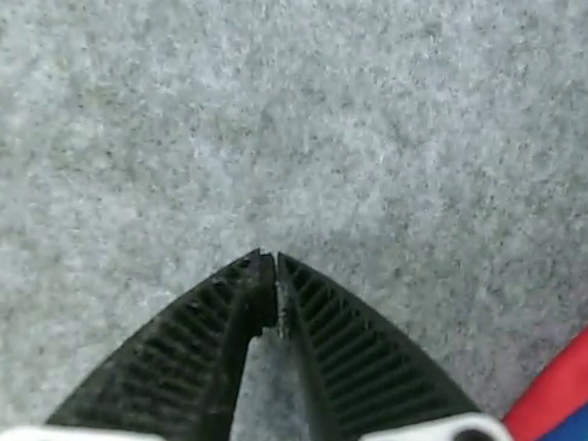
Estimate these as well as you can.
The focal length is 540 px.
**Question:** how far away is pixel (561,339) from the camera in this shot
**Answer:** Pixel (561,339) sits about 13.6cm away.

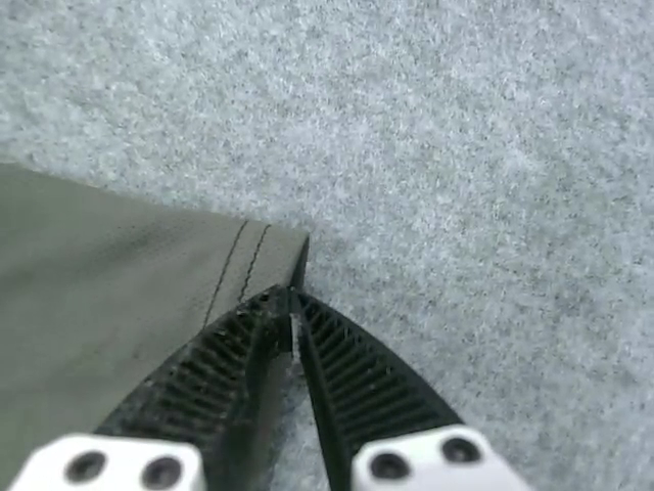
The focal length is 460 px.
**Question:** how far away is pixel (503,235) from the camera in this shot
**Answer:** Pixel (503,235) sits about 16.2cm away.

